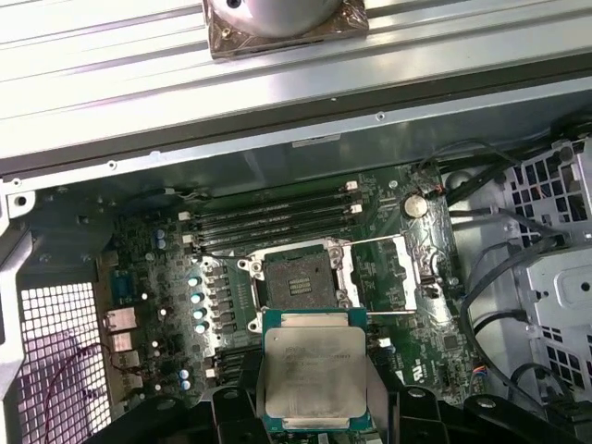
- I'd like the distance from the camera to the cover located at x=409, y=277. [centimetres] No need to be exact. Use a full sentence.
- The cover located at x=409, y=277 sits 32 centimetres from the camera.
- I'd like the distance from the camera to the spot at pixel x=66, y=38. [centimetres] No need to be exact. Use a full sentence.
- The spot at pixel x=66, y=38 sits 37 centimetres from the camera.
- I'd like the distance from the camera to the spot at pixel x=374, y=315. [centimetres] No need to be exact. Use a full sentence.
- The spot at pixel x=374, y=315 sits 32 centimetres from the camera.
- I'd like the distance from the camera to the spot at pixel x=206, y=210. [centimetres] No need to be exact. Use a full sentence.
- The spot at pixel x=206, y=210 sits 33 centimetres from the camera.
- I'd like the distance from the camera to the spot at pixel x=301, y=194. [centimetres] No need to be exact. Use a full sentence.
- The spot at pixel x=301, y=194 sits 33 centimetres from the camera.
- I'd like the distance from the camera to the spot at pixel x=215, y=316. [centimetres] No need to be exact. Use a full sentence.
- The spot at pixel x=215, y=316 sits 32 centimetres from the camera.
